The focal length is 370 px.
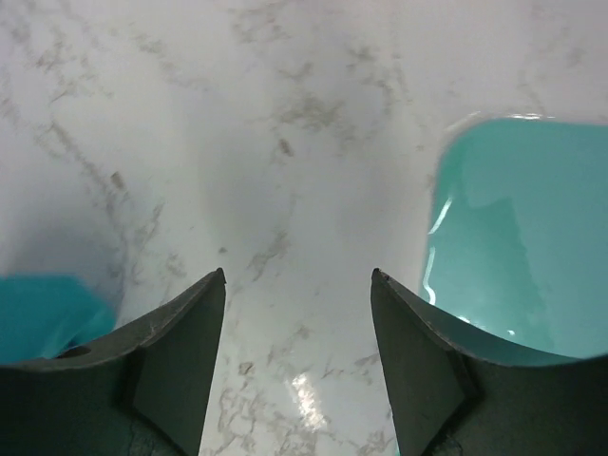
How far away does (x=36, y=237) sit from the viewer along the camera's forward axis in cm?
28.8

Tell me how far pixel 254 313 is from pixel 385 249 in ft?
0.317

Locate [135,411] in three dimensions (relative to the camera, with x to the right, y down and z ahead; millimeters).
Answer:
(-32, 35, 70)

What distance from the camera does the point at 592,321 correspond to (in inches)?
7.95

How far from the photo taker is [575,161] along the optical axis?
19.9 centimetres

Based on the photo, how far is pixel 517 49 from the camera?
0.668 ft

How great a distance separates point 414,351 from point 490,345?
0.020 meters

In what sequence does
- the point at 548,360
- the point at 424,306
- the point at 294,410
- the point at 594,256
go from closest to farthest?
the point at 548,360 < the point at 424,306 < the point at 594,256 < the point at 294,410

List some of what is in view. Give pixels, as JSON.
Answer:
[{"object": "shirt", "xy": [37, 308]}]

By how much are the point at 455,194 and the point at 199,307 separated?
0.164 m

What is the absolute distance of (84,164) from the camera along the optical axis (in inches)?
10.79

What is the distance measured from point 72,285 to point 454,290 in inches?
10.49

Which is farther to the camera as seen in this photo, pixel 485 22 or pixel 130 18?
pixel 130 18

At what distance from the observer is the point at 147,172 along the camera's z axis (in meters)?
0.262

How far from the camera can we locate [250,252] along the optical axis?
0.247 meters

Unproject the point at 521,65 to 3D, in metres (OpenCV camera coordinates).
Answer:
(0.121, -0.091, 0.204)

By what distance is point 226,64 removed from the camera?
244 millimetres

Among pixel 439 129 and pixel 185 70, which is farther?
pixel 185 70
